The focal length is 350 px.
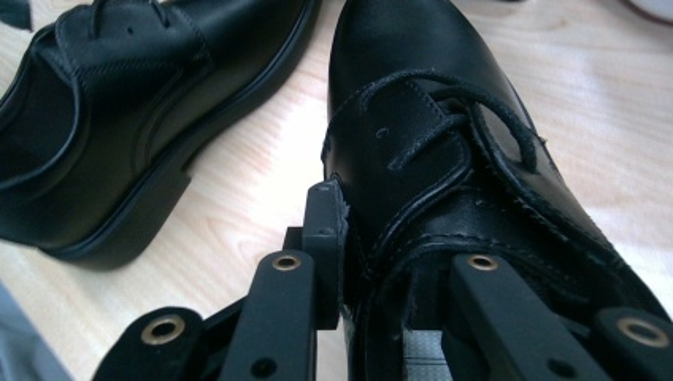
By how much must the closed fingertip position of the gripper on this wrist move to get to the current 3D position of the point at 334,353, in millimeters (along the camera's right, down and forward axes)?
(-10, 79, 69)

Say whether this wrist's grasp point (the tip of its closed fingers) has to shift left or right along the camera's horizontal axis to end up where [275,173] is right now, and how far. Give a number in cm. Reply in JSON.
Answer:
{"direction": "left", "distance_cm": 4.9}

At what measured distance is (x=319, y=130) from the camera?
0.234 metres

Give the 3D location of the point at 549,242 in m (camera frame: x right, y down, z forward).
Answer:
(0.048, 0.012, 0.077)

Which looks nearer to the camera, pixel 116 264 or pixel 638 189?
pixel 638 189

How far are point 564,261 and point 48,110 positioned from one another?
0.279 m

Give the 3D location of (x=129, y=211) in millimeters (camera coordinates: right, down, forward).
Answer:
(-129, 14, 215)

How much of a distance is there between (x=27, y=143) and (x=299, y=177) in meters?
0.172

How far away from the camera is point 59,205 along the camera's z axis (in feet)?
0.600

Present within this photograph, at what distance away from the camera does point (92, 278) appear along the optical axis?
0.241m

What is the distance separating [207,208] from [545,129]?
0.217 meters

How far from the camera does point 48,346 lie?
231 millimetres

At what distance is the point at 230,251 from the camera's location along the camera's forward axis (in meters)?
0.220

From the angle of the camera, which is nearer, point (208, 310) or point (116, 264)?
point (208, 310)

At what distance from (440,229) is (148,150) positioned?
0.190 metres

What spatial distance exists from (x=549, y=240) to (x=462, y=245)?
2.3cm

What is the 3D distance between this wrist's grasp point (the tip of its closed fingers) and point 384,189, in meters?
0.028

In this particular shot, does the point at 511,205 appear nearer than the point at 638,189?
Yes

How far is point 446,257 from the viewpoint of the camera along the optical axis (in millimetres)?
72

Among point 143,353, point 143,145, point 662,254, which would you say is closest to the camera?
point 143,353

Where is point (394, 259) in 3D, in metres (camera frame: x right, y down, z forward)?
(0.013, 0.015, 0.074)

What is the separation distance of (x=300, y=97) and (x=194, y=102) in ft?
0.240

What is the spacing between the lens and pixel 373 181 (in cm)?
8.9

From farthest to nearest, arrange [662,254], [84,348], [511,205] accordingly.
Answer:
[84,348] > [662,254] > [511,205]

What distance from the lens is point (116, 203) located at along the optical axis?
0.689 ft

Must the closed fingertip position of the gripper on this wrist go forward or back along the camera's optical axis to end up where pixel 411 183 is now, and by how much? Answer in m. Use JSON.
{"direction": "back", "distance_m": 0.030}

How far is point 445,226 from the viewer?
0.249 feet
